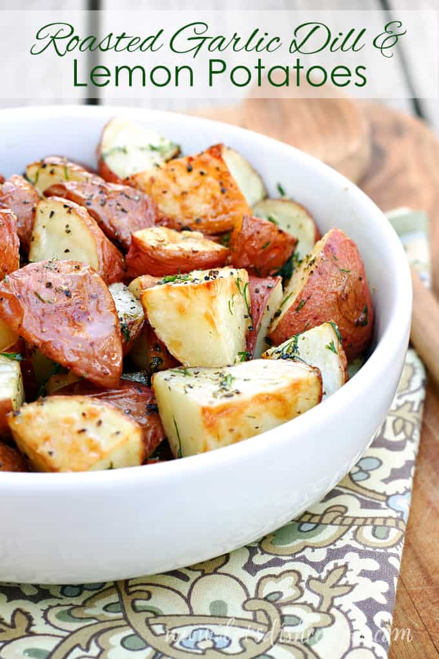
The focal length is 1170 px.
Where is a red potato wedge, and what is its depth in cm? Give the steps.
Pixel: (76, 435)
Opposite edges: (9, 426), (143, 444)
Size in the image = √((143 - 9)² + (444 - 426)²) = 135 px
True size ≈ 3.7 cm
Depth = focal length × true size / size in the image = 1170 × 3.7 / 135 = 32.1 cm
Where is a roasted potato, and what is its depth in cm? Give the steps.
Pixel: (232, 401)
Opposite edges: (161, 416), (321, 383)
Size in the image = √((321 - 161)² + (416 - 383)²) = 163 px
True size ≈ 4.7 cm
Depth = focal length × true size / size in the image = 1170 × 4.7 / 163 = 33.7 cm
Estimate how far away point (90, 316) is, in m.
0.353
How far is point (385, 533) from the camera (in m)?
0.371
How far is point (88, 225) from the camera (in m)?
0.385
